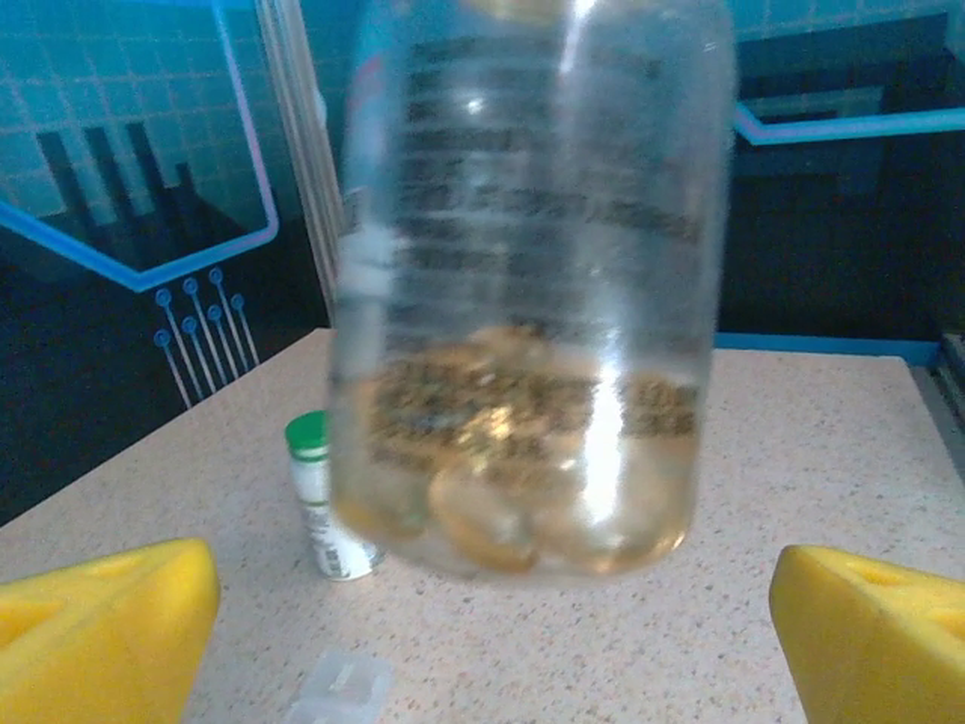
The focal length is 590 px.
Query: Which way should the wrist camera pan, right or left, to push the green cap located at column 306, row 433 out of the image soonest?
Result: right
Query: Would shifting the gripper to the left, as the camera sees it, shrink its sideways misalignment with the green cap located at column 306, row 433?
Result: yes
